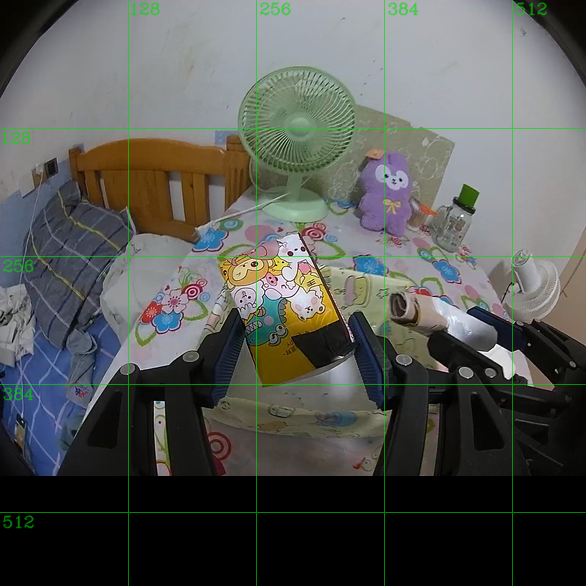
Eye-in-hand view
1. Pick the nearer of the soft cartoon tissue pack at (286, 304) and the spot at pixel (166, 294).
the soft cartoon tissue pack at (286, 304)
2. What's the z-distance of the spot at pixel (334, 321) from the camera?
0.103 m
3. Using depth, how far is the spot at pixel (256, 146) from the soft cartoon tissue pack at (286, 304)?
0.354 m
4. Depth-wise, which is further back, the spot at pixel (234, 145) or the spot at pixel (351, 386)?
the spot at pixel (234, 145)
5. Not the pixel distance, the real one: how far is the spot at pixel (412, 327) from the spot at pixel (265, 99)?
0.381 m
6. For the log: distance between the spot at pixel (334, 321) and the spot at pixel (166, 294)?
0.272 m
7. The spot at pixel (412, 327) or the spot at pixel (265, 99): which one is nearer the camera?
the spot at pixel (412, 327)
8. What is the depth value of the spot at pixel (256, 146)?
0.371 m
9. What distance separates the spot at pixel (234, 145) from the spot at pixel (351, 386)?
0.593 m
